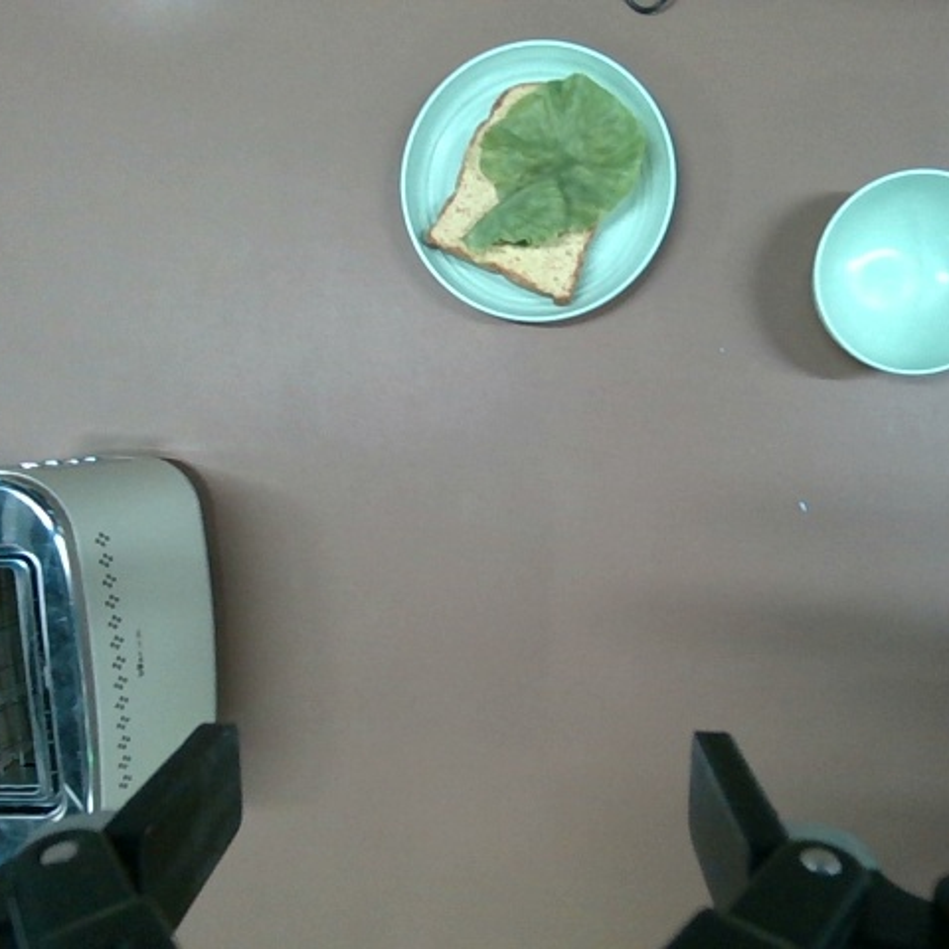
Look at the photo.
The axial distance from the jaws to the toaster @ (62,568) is 0.287 metres.
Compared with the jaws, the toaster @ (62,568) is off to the left.
